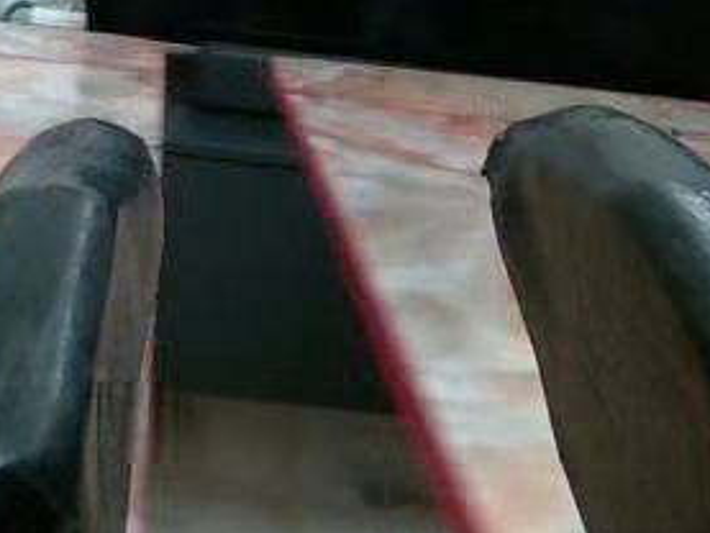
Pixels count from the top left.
Q: Which one's nearer, point (513, 190) or point (498, 483)?
A: point (513, 190)
Q: Which one's nearer, point (44, 352) or point (529, 193)?
A: point (44, 352)
Q: Which one's nearer, point (554, 398) or point (372, 142)?
A: point (554, 398)
Q: Find the distance between point (513, 190) and point (44, 175). A rough figure will do.
A: 43 mm
Q: Point (44, 175) — depth? A rough figure will do.
A: 77 mm
